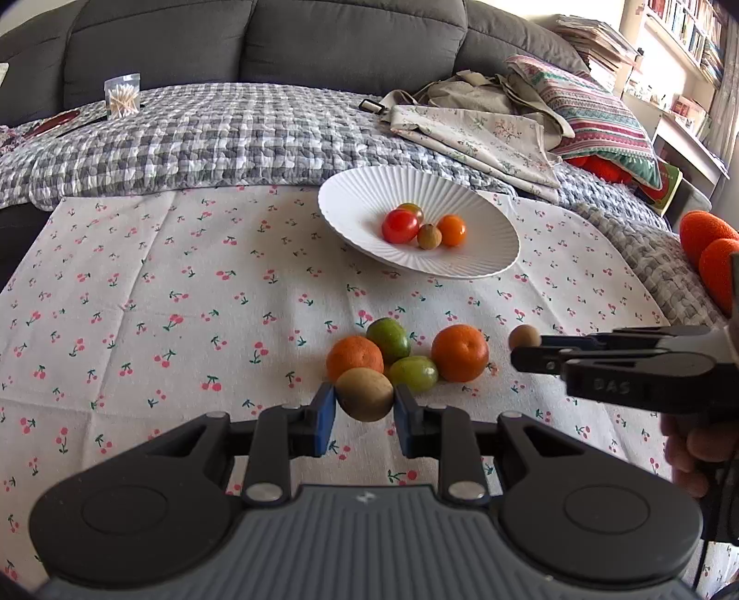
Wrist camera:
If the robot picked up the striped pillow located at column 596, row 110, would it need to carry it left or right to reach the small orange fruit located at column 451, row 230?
Left.
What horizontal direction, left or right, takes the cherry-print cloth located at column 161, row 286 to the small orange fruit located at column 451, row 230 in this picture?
Right.
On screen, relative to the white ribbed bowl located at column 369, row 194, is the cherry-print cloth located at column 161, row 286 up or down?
Down.
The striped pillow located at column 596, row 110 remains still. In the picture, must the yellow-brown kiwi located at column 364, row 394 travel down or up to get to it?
Up.
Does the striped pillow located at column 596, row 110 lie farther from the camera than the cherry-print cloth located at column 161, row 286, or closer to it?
Farther.
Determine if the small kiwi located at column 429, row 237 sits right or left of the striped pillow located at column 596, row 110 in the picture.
Left.
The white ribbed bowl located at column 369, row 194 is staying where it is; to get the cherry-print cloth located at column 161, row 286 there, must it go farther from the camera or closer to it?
Farther.
